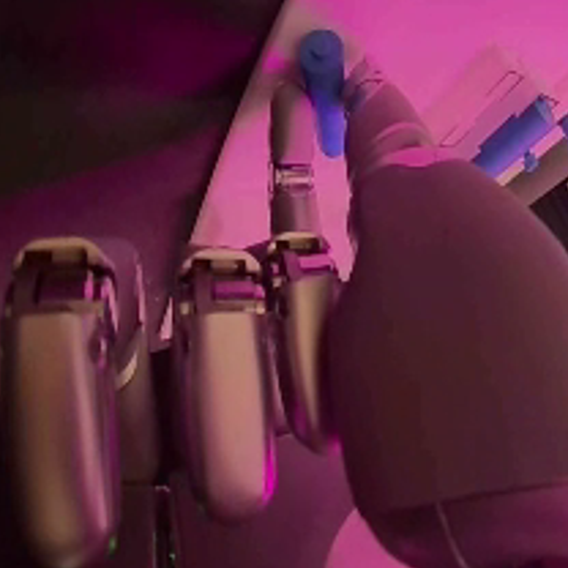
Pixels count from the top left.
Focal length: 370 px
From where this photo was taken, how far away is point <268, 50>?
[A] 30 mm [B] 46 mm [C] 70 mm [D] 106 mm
[D] 106 mm
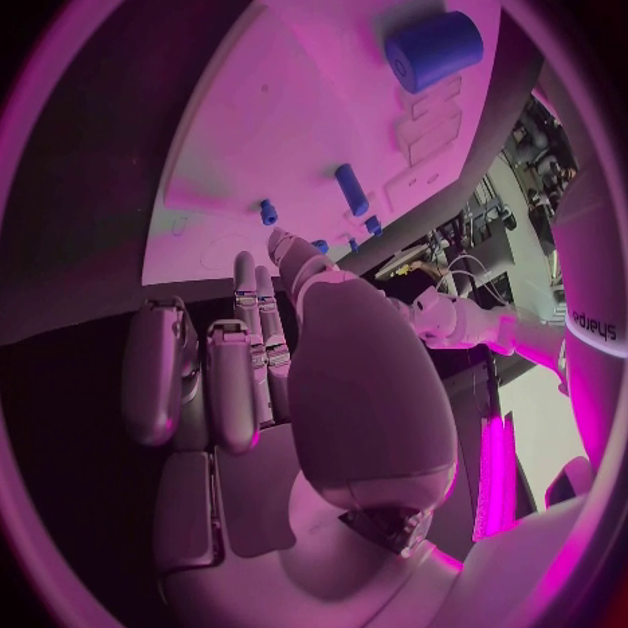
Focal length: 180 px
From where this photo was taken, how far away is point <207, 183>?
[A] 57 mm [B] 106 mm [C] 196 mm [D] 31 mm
[B] 106 mm
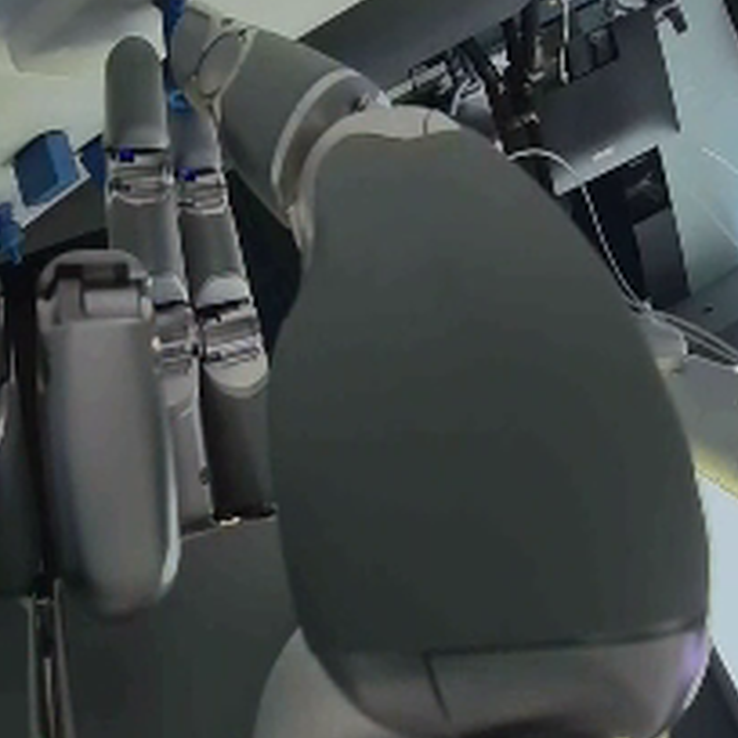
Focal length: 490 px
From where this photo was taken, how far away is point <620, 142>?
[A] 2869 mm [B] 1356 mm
[B] 1356 mm
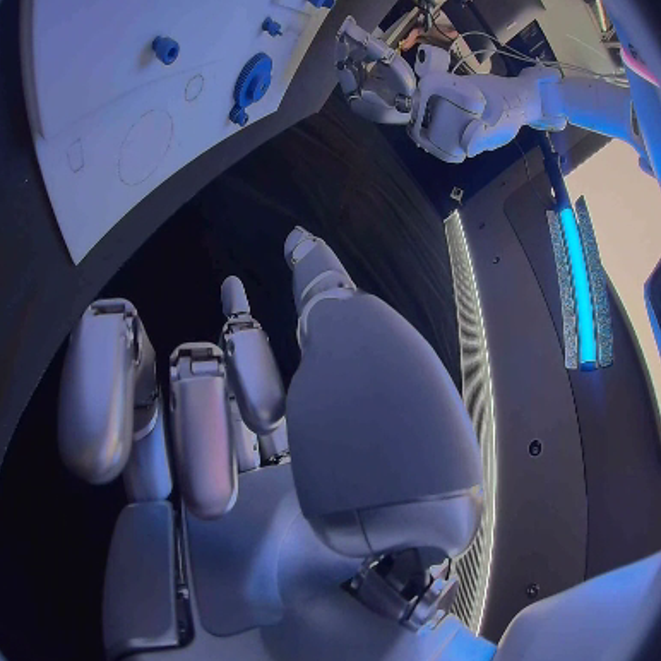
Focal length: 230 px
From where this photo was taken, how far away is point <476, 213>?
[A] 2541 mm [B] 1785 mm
[A] 2541 mm
